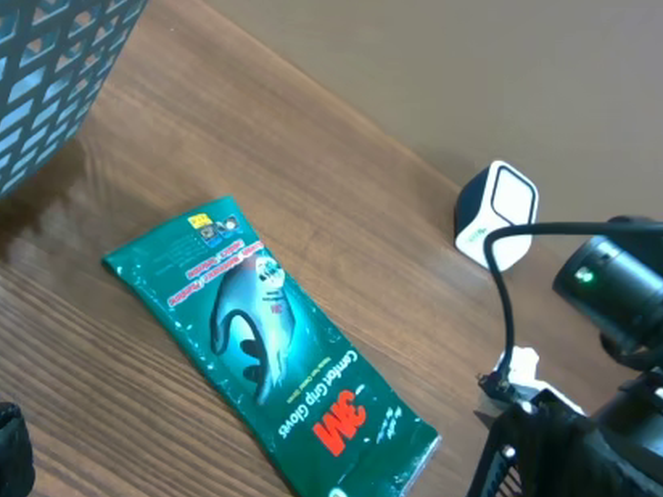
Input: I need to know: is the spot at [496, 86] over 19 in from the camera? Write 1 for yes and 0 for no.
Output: 1
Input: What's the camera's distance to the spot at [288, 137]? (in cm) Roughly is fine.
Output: 63 cm
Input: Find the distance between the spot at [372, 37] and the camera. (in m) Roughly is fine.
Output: 0.70 m
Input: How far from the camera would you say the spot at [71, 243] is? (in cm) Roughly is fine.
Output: 38 cm
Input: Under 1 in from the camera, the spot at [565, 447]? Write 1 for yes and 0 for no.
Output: 0
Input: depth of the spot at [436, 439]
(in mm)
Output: 477 mm
